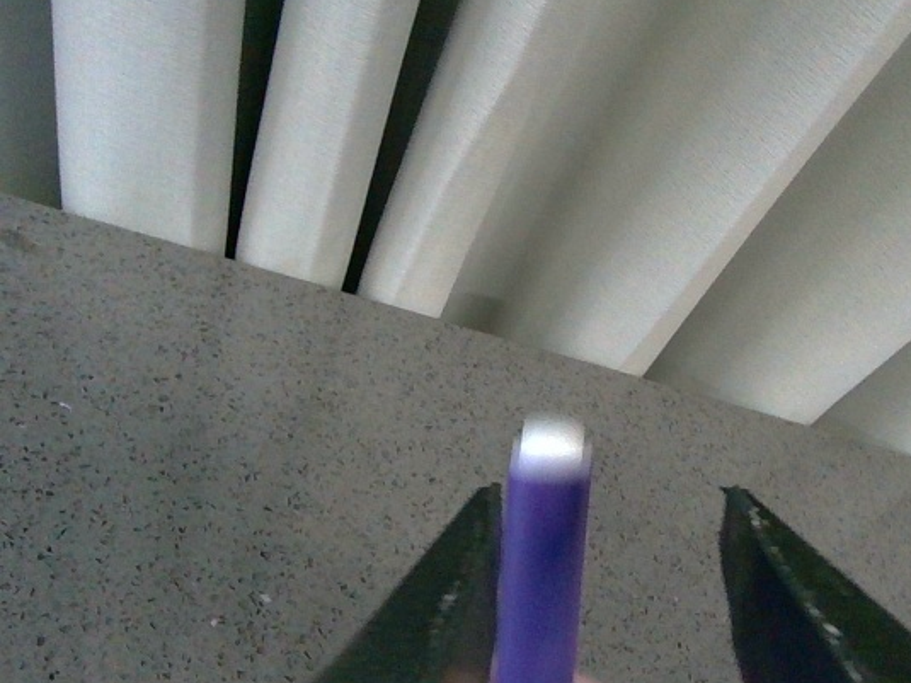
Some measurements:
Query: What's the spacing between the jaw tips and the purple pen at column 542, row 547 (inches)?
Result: About 0.5 in
